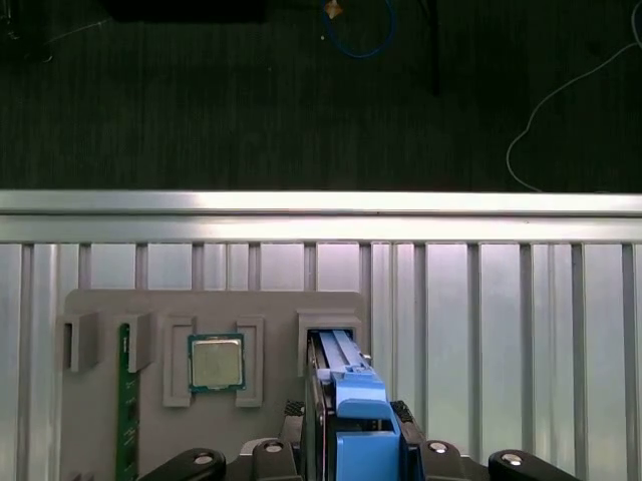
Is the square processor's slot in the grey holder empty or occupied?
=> Occupied
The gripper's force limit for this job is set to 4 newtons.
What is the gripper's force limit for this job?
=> The gripper's force limit is 4 newtons.
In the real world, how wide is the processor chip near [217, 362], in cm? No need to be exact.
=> 4 cm
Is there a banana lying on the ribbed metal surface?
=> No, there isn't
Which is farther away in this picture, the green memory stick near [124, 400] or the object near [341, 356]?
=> The green memory stick
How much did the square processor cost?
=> The photo can't tell us what the processor cost.
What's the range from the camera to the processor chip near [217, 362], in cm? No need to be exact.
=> 26 cm
